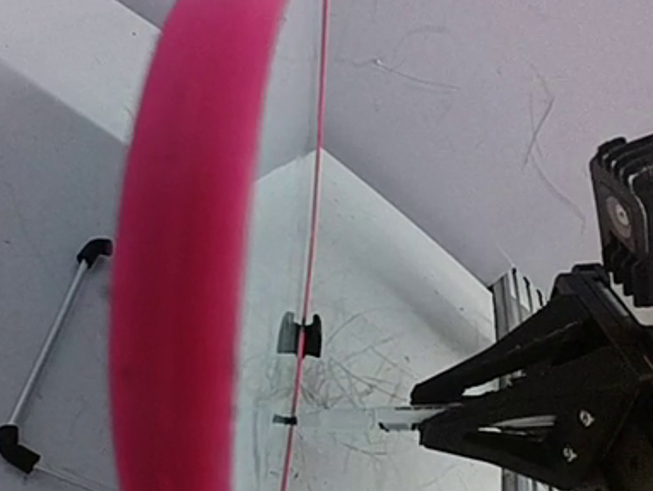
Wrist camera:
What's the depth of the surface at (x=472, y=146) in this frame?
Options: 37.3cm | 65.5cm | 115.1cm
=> 65.5cm
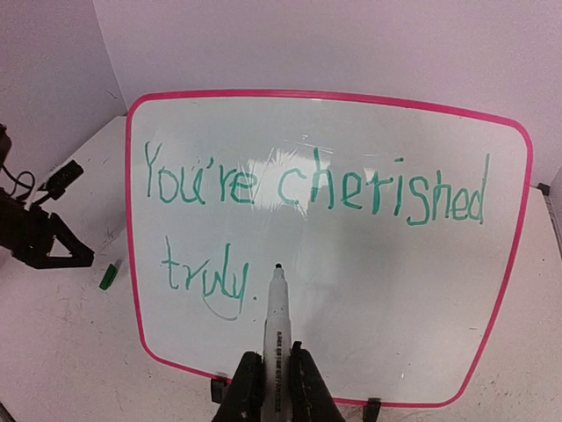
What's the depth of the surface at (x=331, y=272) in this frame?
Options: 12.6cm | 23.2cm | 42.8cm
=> 23.2cm
